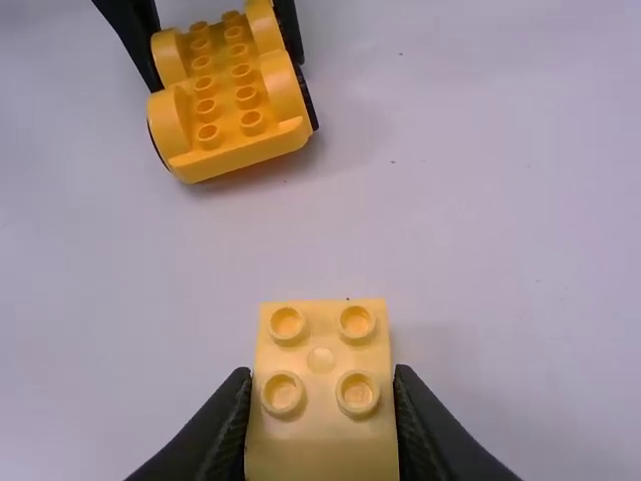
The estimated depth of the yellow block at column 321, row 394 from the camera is 3.4 inches.
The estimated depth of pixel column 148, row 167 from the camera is 6.7 inches.
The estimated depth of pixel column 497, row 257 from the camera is 4.8 inches.
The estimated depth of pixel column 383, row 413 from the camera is 3.3 inches.
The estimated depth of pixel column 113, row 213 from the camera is 6.2 inches.
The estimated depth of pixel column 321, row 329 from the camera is 3.8 inches.
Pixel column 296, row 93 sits 5.3 inches from the camera.
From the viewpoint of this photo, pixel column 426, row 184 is 5.6 inches away.
